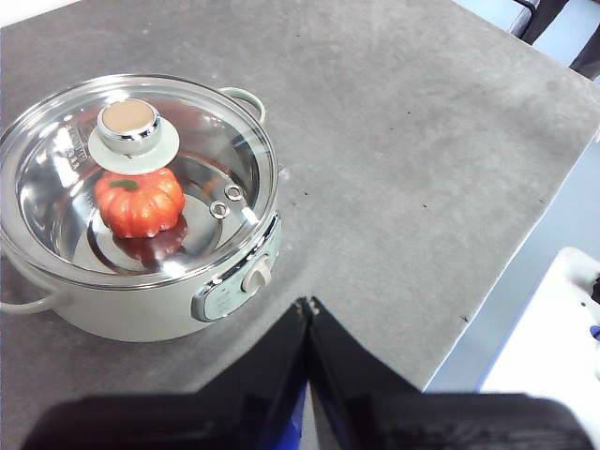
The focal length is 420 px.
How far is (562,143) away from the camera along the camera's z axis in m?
0.687

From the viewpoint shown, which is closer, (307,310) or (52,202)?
(307,310)

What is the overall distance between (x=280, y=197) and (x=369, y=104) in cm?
24.0

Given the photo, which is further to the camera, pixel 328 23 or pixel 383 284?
pixel 328 23

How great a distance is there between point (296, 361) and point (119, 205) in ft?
1.084

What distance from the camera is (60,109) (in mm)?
409

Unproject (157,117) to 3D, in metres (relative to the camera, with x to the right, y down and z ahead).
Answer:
(-0.121, -0.088, 0.347)

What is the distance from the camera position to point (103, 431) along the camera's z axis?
0.170 ft

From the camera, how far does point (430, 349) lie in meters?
0.466

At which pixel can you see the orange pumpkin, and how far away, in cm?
(139, 201), 38.6 cm

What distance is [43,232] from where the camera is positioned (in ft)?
1.198

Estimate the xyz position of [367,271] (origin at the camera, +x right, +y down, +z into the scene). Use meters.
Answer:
(0.074, 0.055, 0.512)

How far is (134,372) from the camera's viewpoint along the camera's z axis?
41.7 cm

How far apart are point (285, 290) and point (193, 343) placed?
0.372 ft

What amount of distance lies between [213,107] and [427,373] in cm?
36.1

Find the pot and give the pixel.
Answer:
(142,300)

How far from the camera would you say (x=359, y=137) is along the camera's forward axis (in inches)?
25.09

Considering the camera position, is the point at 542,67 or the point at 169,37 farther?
the point at 542,67

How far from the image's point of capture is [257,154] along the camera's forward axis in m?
0.429
